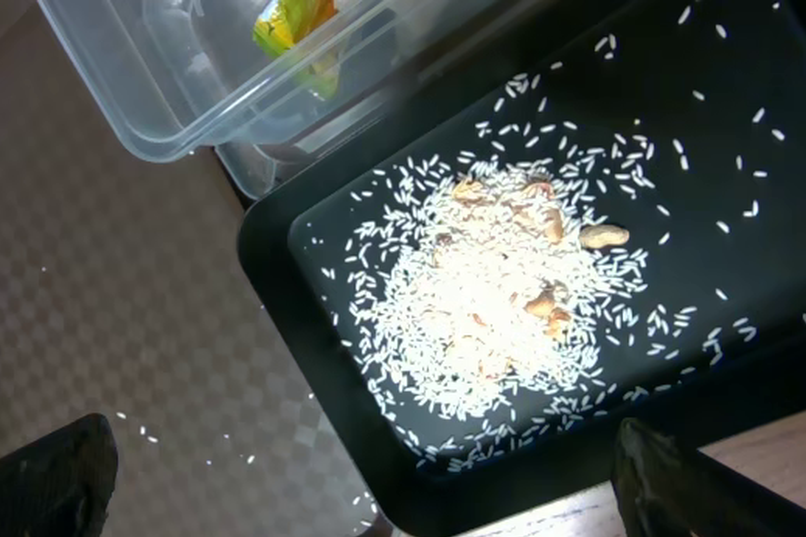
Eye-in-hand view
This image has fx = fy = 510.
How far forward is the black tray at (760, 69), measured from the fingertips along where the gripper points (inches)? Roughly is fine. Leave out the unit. 6
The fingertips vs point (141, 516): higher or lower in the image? higher
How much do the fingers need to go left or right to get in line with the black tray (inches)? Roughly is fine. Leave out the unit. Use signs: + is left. -7
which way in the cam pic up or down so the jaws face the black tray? up
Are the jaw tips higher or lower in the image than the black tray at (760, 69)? lower
